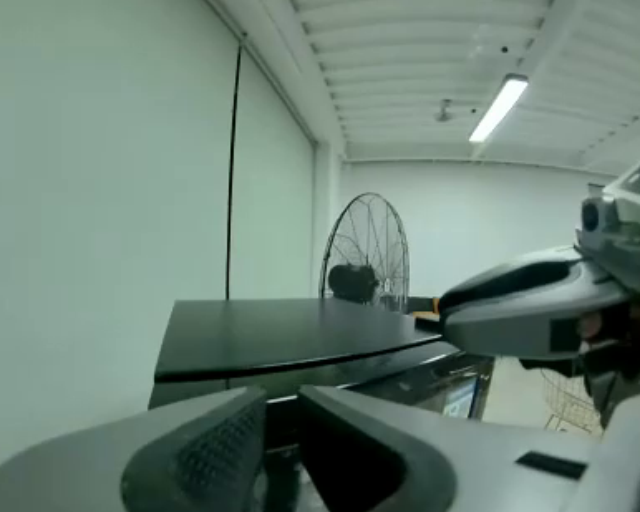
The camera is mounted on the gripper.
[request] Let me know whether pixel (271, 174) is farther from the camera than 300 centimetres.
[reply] no
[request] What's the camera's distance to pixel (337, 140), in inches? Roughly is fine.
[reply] approx. 128 inches
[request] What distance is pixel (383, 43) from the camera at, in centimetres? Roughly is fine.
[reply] approx. 173 centimetres
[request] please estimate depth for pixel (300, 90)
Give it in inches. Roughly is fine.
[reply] approx. 79 inches
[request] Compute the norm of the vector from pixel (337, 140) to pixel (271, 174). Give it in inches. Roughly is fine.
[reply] approx. 71 inches
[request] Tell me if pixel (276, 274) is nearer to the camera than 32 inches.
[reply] no
